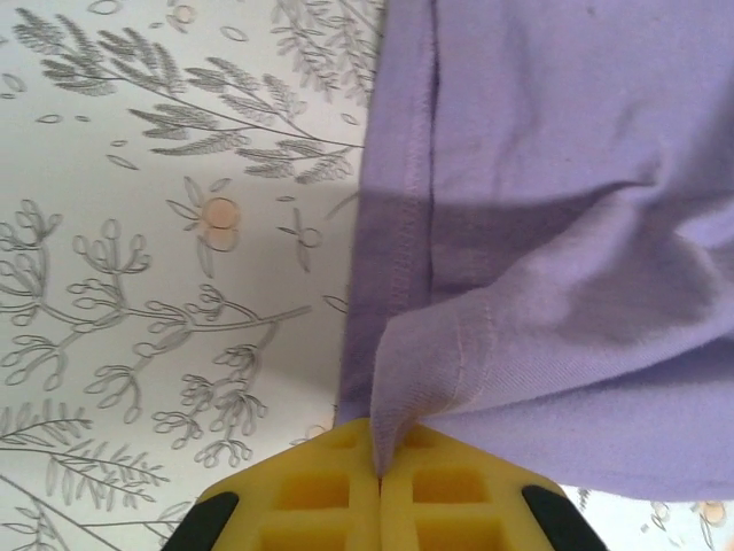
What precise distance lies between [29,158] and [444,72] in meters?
0.138

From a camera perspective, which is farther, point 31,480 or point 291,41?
point 291,41

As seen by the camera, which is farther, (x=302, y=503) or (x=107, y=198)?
(x=107, y=198)

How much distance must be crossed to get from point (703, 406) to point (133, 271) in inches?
7.59

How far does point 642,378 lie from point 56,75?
21.3 cm

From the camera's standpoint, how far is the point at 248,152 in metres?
0.147

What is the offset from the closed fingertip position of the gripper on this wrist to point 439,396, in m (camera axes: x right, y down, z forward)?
(0.013, -0.009, 0.002)

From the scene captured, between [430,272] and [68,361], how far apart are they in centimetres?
11.5

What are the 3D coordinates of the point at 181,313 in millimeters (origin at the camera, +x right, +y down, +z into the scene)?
(-58, 12, 138)

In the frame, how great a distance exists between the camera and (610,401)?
147 mm

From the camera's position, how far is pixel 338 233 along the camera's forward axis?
0.495 ft

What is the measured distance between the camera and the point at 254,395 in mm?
140

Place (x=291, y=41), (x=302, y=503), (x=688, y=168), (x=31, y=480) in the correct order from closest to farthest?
1. (x=302, y=503)
2. (x=31, y=480)
3. (x=291, y=41)
4. (x=688, y=168)

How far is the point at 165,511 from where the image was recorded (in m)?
0.132

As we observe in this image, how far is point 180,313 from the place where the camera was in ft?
0.451

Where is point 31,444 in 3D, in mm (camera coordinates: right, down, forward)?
(-96, 48, 126)

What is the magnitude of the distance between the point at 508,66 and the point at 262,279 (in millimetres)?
120

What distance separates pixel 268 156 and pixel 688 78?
0.173m

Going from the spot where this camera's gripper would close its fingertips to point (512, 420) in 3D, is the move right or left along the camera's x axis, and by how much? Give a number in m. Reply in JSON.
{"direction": "right", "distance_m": 0.043}

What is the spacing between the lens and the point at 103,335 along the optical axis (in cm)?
13.2

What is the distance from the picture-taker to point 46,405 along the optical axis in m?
0.127

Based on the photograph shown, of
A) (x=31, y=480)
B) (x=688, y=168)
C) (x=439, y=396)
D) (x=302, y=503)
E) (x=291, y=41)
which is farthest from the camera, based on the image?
(x=688, y=168)

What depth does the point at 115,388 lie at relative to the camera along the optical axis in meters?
0.132

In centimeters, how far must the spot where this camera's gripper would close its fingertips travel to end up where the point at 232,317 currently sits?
6.9

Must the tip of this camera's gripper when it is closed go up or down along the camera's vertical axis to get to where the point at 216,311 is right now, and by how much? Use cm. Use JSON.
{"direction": "up", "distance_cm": 2.3}

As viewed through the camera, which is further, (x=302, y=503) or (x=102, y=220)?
(x=102, y=220)

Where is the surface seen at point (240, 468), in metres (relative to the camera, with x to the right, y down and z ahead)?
(-0.040, 0.060, 0.137)
